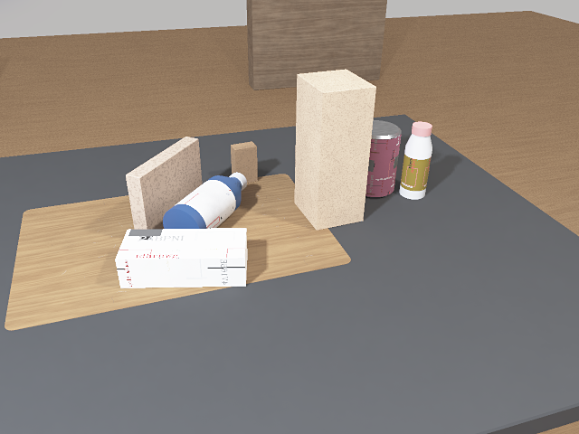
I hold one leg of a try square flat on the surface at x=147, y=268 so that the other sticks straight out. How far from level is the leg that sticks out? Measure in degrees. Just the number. 0
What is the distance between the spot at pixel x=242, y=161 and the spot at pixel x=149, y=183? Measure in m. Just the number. 0.21
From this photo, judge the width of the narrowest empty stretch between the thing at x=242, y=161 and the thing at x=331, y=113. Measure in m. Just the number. 0.10
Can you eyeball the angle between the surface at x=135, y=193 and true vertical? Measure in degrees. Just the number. 0
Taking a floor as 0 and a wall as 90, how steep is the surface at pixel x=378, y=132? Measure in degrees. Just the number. 2
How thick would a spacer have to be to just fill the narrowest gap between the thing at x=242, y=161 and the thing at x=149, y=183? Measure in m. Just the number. 0.07
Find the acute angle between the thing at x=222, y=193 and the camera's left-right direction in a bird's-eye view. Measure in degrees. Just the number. 65
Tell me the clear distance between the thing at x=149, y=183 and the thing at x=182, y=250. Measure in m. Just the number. 0.03
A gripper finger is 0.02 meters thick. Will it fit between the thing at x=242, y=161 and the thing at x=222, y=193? yes
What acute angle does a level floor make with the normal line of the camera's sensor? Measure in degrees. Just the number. 31
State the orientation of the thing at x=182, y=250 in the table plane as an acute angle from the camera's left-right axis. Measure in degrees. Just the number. 2
